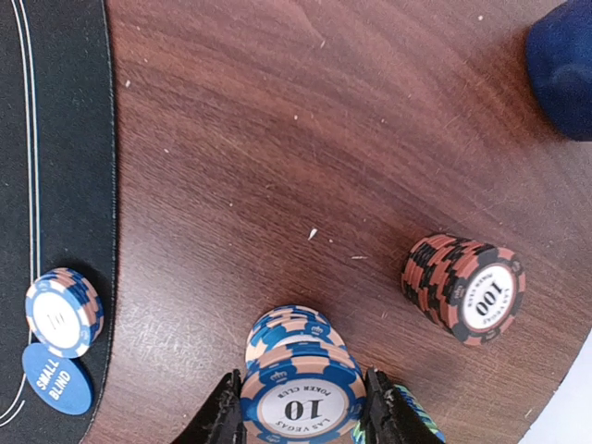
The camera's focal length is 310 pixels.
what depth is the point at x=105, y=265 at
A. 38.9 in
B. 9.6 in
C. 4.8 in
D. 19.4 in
C
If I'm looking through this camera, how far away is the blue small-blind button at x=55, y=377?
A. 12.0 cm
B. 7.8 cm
A
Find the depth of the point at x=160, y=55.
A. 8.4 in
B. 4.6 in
B
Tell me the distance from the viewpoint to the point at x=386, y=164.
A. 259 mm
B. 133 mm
B
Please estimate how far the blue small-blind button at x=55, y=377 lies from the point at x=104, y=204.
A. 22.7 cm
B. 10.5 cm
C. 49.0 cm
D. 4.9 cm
B
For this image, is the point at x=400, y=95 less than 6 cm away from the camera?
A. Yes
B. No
B
